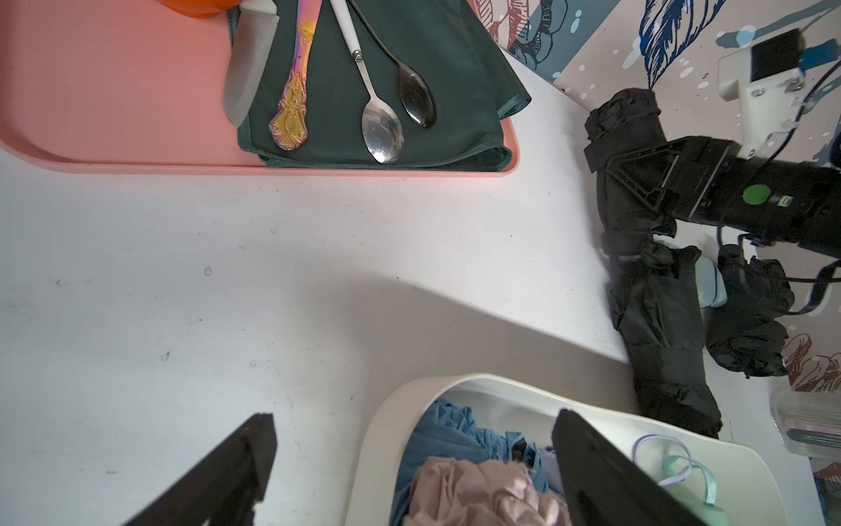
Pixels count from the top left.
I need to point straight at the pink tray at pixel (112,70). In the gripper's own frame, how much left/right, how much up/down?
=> Left by 190 mm / up by 103 mm
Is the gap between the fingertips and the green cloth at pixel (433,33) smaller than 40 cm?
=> Yes
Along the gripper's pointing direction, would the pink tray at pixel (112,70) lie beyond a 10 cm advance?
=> Yes
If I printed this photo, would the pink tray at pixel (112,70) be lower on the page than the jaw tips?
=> No
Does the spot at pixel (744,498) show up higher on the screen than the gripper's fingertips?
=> No
